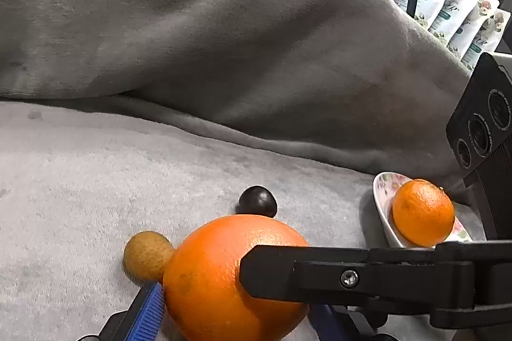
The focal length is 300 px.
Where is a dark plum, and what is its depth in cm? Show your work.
Position in the image: (256, 201)
Endpoints: (239, 198), (276, 203)
Apparent span = √((276 − 239)² + (203 − 198)²) = 37 px
Real span ≈ 2.6 cm
Depth = focal length × real span / apparent span = 300 × 2.6 / 37 = 21.1 cm
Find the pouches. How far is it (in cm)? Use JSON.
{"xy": [455, 20], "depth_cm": 35.0}
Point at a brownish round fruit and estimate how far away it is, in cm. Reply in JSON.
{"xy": [148, 256], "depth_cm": 13.9}
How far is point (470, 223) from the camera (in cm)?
39.2
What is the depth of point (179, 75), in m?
0.23
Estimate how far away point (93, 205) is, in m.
0.17
